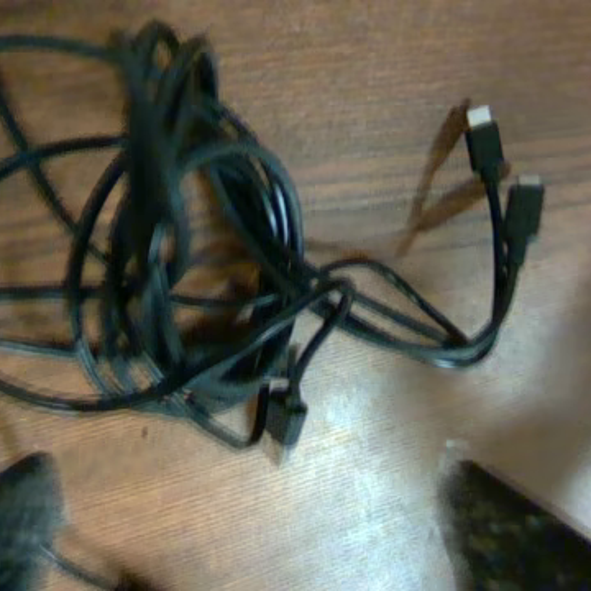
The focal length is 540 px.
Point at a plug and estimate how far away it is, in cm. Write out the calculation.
Pixel: (527, 191)
Opposite edges: (515, 263), (529, 177)
Size in pixels = √((529 − 515)² + (263 − 177)²) = 87 px
Physical size ≈ 3.4 cm
Depth = focal length × physical size ÷ size in pixels = 540 × 3.4 ÷ 87 = 21.1 cm
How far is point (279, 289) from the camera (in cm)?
16.6
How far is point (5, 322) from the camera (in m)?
0.155
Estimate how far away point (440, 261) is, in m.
0.200
